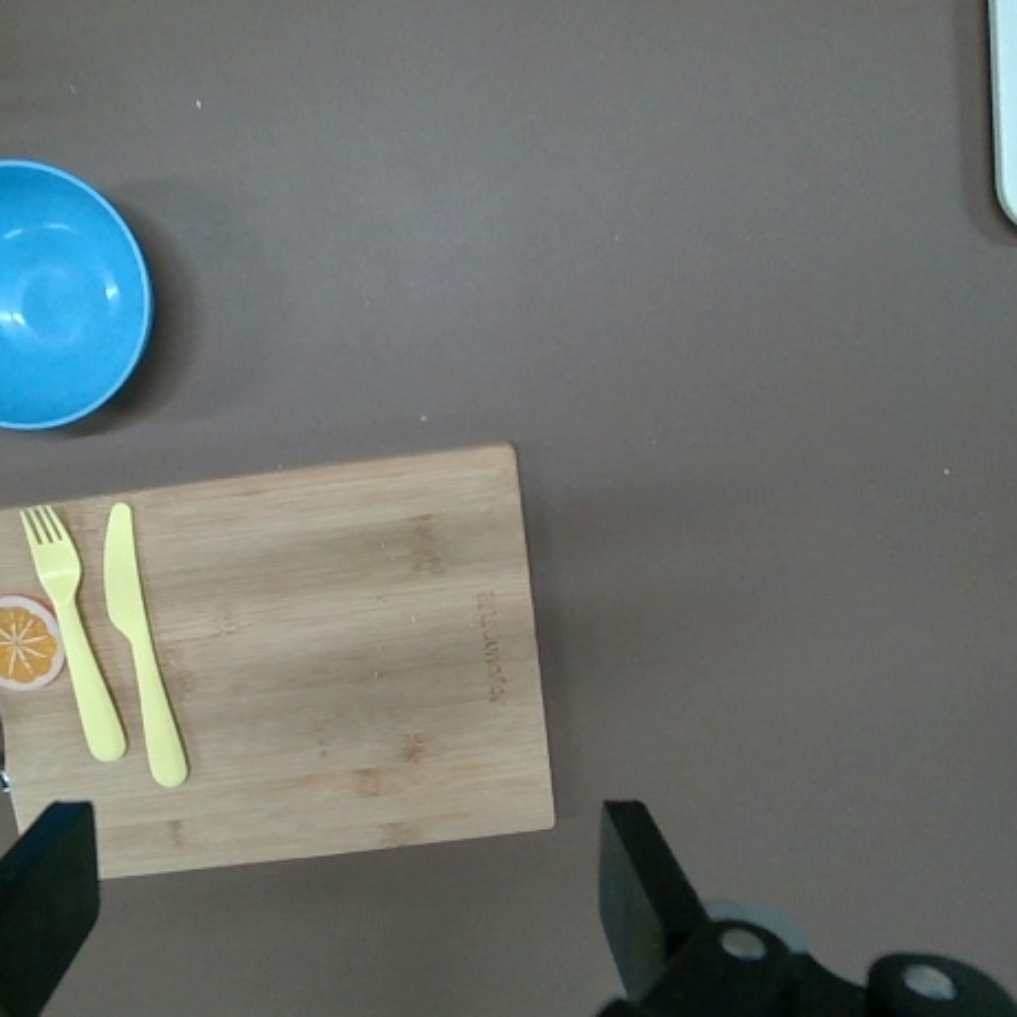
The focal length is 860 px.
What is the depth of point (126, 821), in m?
0.53
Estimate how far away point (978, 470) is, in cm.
49.8
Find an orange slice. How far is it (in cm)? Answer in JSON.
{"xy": [16, 643], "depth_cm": 50.3}
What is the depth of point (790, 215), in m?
0.48
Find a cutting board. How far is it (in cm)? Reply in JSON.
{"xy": [340, 609], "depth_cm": 50.2}
